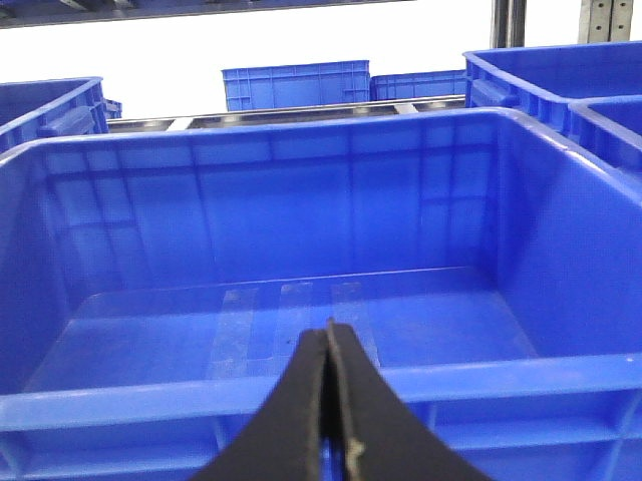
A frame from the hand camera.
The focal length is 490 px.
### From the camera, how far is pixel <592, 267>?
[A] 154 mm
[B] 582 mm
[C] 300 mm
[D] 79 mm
C

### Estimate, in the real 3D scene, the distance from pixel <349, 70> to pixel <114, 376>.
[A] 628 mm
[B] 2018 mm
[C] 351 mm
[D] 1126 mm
D

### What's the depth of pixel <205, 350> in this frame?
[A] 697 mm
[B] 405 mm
B

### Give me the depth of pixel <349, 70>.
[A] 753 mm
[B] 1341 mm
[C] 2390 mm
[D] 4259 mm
B

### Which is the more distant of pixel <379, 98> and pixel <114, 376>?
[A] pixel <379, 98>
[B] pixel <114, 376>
A

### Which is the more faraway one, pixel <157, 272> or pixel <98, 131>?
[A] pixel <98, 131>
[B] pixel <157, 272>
A

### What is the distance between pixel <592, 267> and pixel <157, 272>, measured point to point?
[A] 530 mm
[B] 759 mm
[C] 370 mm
C

